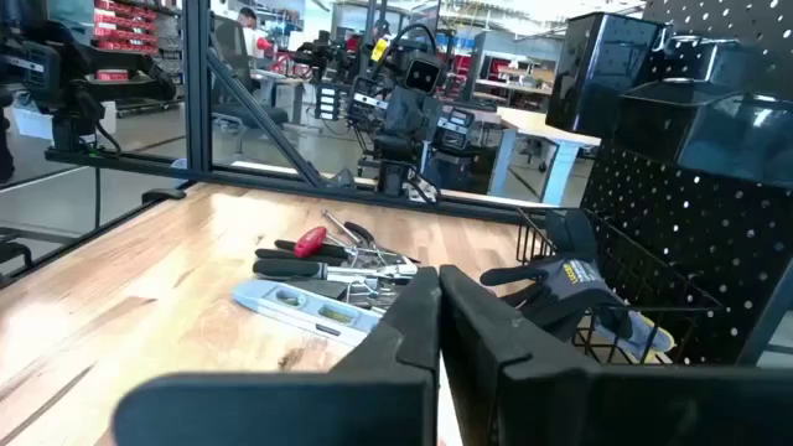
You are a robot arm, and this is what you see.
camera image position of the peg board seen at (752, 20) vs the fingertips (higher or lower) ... Higher
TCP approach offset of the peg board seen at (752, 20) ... 11.4 inches
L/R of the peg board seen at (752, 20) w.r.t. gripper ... Right
